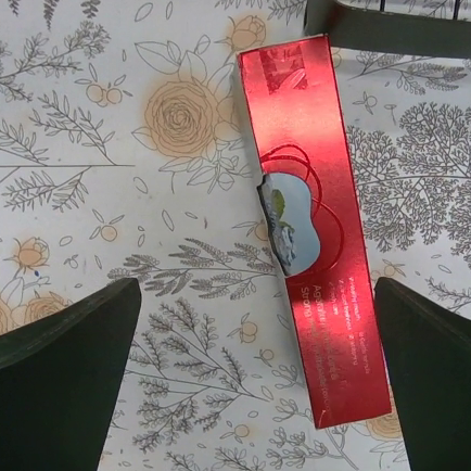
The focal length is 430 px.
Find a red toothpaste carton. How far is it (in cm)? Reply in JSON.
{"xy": [289, 98], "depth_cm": 18.6}
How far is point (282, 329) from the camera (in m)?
0.256
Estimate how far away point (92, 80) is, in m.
0.228
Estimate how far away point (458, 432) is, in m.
0.085
